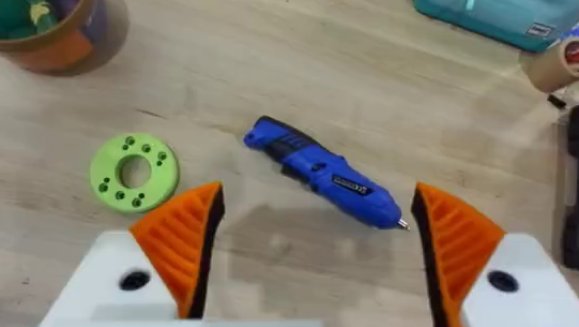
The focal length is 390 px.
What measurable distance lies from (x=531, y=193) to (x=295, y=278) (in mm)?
328

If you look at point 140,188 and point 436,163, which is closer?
point 140,188

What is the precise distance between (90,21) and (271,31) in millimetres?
205

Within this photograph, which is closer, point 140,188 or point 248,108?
point 140,188

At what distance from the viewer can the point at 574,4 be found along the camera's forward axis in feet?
1.51

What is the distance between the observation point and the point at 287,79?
499 millimetres

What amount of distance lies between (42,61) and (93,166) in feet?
0.40

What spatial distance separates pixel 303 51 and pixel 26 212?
0.37m

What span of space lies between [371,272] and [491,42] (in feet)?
1.17

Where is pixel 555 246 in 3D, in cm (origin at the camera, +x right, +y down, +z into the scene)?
(34.8, 10.8, 49.3)

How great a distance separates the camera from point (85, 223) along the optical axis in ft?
1.47

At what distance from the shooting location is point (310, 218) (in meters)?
0.47

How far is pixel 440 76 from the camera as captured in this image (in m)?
0.52

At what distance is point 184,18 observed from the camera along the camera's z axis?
0.50 metres

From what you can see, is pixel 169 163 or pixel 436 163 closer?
pixel 169 163

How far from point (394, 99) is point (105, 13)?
0.36 m

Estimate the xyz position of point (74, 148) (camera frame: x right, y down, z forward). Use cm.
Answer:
(-24.7, -1.7, 46.2)

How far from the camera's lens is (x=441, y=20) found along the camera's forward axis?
52.9 cm

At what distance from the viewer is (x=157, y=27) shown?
1.624 feet

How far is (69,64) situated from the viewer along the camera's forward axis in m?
0.46

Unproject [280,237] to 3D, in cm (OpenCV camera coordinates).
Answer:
(-1.0, 8.8, 46.6)
